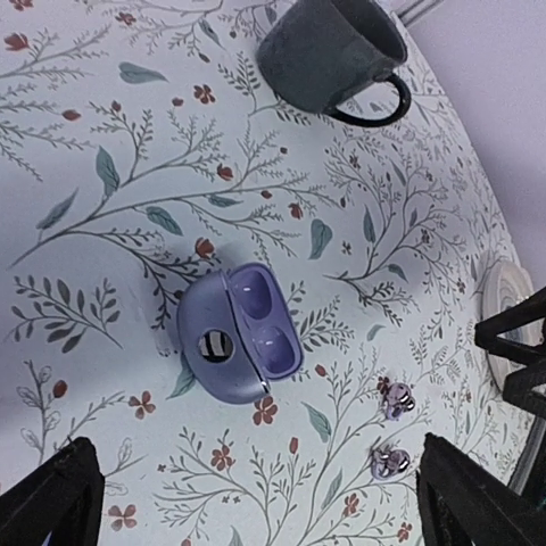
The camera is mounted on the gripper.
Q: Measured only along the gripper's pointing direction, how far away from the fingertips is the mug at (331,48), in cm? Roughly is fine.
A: 21 cm
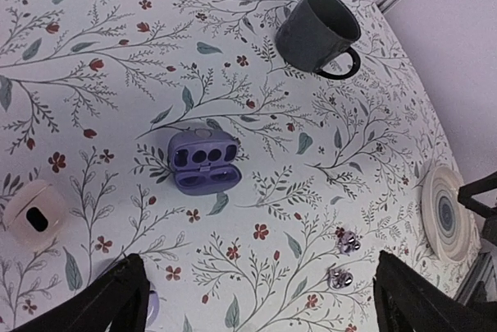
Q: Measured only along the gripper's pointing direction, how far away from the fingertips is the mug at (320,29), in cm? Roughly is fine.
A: 27 cm
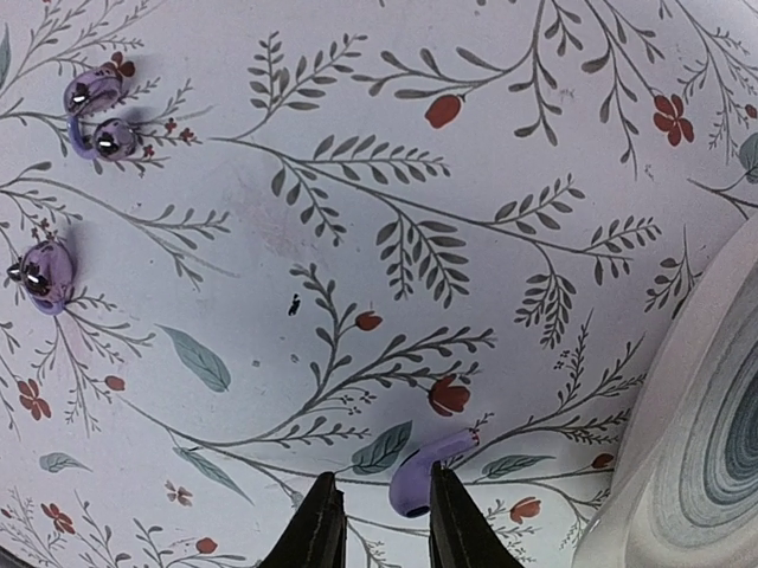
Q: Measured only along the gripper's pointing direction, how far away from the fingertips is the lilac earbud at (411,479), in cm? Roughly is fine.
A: 1 cm
